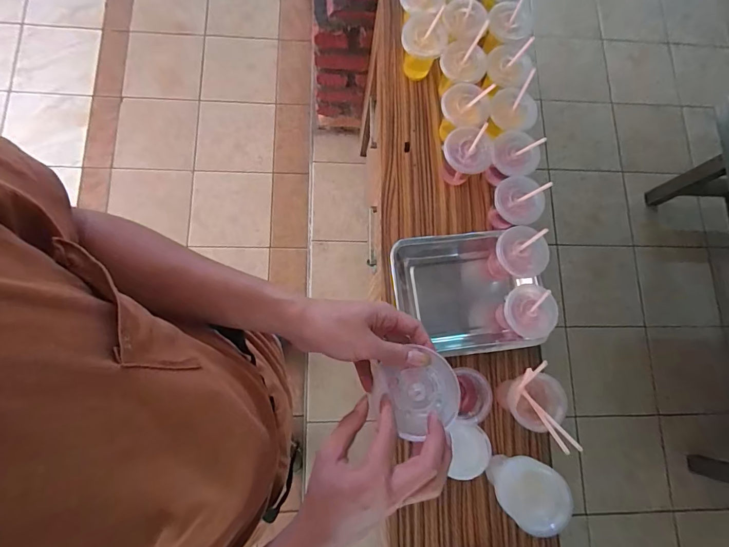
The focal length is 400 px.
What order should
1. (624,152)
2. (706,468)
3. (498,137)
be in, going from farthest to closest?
1. (624,152)
2. (706,468)
3. (498,137)

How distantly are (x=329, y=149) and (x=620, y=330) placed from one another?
1.207m

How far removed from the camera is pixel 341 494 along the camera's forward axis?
357 mm

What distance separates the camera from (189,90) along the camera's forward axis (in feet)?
5.122

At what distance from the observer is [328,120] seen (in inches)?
56.49

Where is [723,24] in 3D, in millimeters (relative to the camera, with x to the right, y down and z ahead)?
(1529, -1060, 1693)

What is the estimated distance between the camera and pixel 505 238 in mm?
705

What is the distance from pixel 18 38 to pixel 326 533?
2112mm

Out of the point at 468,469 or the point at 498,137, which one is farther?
the point at 498,137

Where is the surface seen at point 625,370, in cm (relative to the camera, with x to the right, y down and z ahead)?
(90.5, 33.5, 137.6)

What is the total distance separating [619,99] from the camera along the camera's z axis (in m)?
1.615

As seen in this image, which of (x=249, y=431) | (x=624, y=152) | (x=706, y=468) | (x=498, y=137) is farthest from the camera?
(x=624, y=152)

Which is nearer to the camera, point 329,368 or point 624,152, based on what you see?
point 329,368

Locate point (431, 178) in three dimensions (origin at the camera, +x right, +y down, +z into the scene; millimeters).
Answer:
(136, -194, 809)

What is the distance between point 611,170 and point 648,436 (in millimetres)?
937

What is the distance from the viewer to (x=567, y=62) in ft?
5.284

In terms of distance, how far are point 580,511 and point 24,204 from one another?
1534 mm

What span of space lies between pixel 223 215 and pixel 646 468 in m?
1.669

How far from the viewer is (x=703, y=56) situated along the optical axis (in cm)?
167.7

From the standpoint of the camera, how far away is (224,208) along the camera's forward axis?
1478 millimetres

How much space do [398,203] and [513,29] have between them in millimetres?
412

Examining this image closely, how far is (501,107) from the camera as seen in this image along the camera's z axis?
0.767 m

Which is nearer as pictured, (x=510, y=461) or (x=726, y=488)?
(x=510, y=461)
